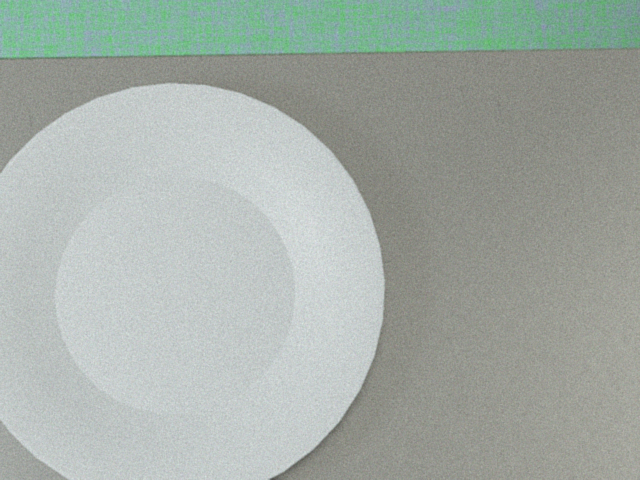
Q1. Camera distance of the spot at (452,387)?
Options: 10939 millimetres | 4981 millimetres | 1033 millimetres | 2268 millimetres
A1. 1033 millimetres

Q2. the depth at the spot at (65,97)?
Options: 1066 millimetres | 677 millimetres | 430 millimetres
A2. 1066 millimetres

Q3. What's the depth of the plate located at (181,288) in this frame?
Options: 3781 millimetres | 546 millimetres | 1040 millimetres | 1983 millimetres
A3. 1040 millimetres

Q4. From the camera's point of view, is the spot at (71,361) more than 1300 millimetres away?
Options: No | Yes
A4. No

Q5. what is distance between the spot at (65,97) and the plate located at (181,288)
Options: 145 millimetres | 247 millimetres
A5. 145 millimetres

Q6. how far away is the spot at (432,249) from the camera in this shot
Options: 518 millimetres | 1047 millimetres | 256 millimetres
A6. 1047 millimetres

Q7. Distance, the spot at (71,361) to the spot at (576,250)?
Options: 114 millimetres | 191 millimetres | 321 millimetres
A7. 321 millimetres

